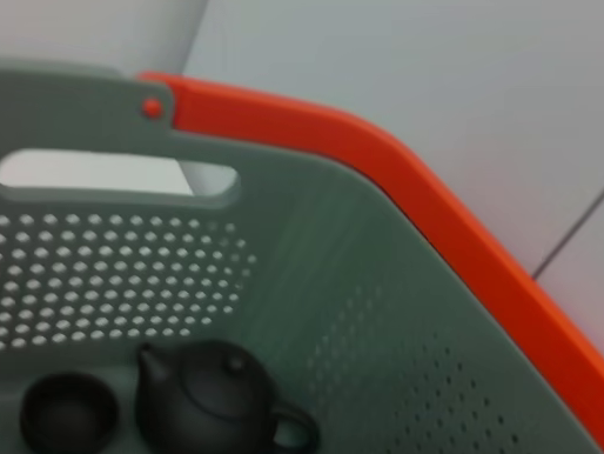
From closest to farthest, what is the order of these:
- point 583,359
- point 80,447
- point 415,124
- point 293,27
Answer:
1. point 583,359
2. point 80,447
3. point 415,124
4. point 293,27

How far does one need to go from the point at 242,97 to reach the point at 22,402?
18.6cm

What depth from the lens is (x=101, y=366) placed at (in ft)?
1.311

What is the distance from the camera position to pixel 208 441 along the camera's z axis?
0.363 meters

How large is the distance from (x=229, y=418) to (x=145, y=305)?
76 millimetres

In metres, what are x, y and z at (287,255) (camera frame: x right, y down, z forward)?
(-0.008, 0.016, 0.395)

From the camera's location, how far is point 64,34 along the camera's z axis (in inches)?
23.47

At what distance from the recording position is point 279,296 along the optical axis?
16.23 inches

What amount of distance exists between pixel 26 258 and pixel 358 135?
0.167 metres

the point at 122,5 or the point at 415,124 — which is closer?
the point at 415,124

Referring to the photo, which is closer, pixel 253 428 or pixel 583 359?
pixel 583 359

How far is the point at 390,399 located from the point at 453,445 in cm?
4.5

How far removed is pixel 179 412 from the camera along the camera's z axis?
14.33 inches

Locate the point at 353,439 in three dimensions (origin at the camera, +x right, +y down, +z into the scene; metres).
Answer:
(0.029, 0.119, 0.398)

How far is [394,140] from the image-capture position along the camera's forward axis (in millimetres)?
361

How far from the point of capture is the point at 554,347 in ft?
0.981

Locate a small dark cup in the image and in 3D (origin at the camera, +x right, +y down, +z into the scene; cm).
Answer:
[67,415], at (-11.9, 9.6, 36.6)

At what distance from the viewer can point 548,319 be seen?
0.302 metres
